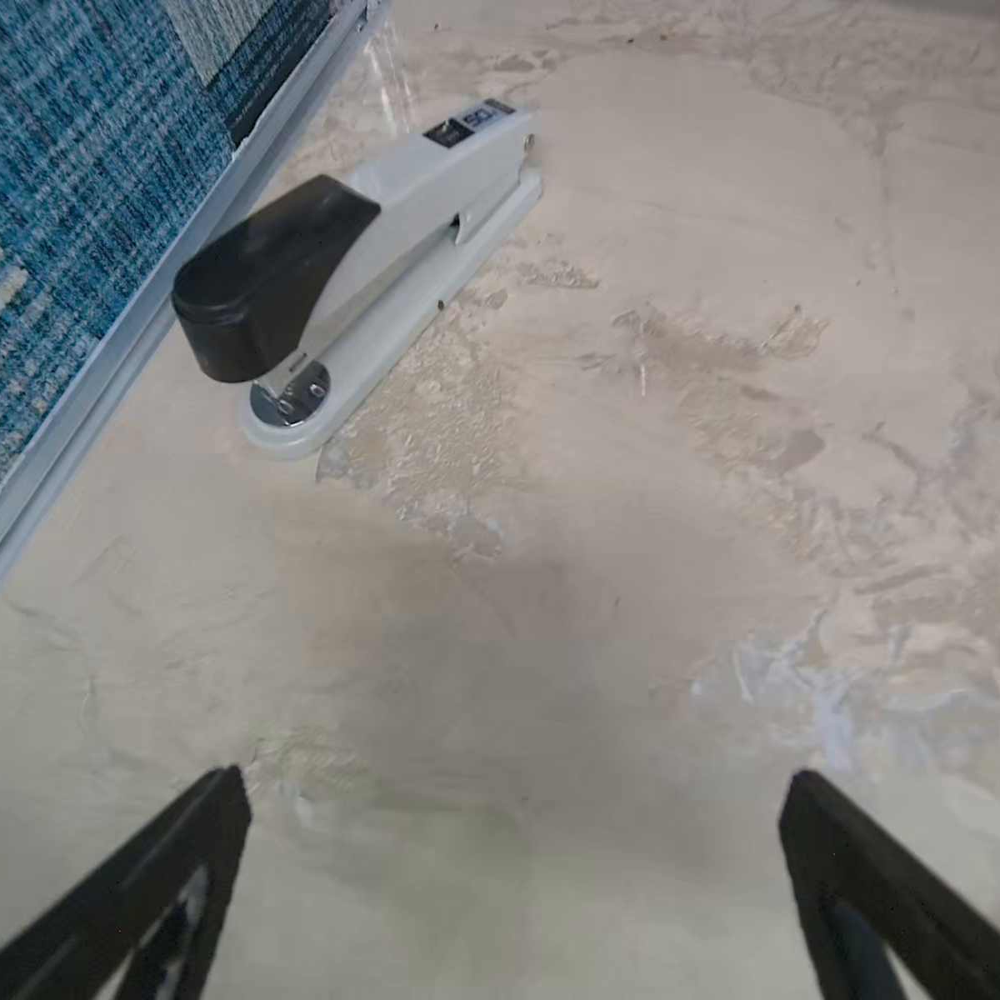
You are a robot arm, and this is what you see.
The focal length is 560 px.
The lateral offset of the stapler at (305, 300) from the gripper fingertips is 6.1 cm left.
